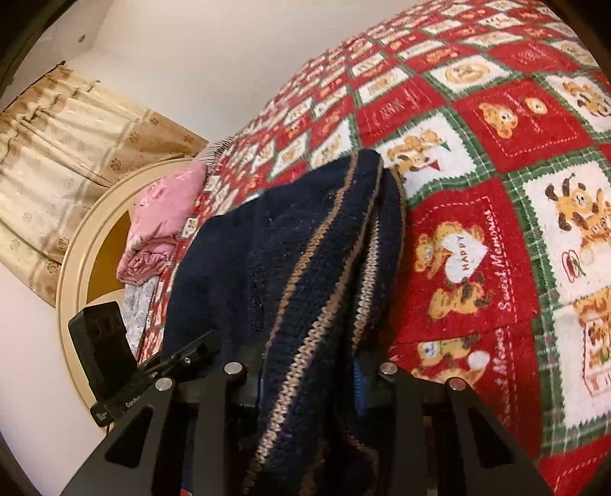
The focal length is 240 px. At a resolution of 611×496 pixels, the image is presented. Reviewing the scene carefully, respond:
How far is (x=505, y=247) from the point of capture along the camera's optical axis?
8.6 centimetres

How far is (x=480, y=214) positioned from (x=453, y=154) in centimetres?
5.2

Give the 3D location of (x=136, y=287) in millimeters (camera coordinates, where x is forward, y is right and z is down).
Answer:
(927, -835, 121)

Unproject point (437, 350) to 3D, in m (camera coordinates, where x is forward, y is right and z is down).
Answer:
(0.095, 0.062, 0.042)

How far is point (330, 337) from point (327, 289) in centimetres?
1.9

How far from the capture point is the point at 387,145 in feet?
0.58

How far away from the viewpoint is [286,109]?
557 millimetres

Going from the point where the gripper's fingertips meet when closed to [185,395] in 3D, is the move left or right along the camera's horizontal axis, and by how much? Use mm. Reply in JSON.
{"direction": "left", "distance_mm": 43}

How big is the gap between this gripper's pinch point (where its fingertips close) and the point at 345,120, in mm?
249

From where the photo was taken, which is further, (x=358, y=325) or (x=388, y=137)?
(x=388, y=137)

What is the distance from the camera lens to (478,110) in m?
0.11

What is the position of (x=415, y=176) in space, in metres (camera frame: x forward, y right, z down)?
(0.142, 0.074, -0.059)

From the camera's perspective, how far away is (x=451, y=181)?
0.392 ft

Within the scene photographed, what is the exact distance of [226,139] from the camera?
3.912ft

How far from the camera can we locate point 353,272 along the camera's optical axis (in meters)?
0.10

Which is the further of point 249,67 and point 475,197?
point 249,67

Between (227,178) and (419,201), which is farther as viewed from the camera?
(227,178)

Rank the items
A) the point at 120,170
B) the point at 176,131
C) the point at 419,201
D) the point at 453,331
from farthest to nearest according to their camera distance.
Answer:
1. the point at 176,131
2. the point at 120,170
3. the point at 419,201
4. the point at 453,331

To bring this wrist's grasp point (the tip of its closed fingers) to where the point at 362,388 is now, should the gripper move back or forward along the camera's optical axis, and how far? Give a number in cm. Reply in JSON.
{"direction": "back", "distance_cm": 6.1}

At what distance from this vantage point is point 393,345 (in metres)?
0.11

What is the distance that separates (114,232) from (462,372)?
4.628 ft

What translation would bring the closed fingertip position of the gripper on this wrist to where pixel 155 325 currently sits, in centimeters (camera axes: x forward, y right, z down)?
(47.7, -47.7, 16.1)

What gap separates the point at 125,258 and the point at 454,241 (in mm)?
1104

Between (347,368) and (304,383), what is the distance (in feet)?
0.07

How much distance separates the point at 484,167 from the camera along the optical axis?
0.10 m

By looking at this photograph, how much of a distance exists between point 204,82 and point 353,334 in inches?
75.24

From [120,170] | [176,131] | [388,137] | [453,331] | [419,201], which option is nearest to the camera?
[453,331]
